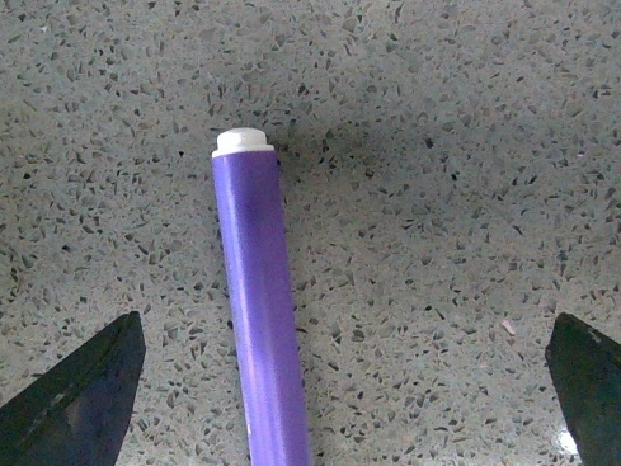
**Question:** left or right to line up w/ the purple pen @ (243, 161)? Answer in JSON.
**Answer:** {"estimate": "left"}

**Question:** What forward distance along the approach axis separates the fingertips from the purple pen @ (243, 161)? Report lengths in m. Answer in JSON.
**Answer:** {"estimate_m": 0.035}

